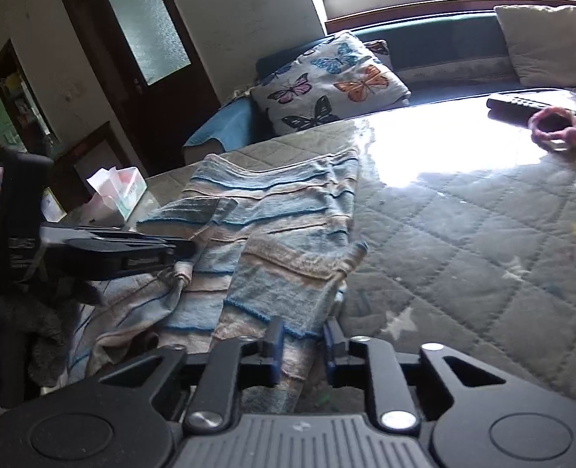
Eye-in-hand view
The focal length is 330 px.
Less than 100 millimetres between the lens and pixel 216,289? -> nope
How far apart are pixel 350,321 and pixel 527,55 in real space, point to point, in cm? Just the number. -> 180.1
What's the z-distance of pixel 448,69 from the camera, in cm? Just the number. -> 142.6
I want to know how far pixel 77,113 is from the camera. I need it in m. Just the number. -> 2.217
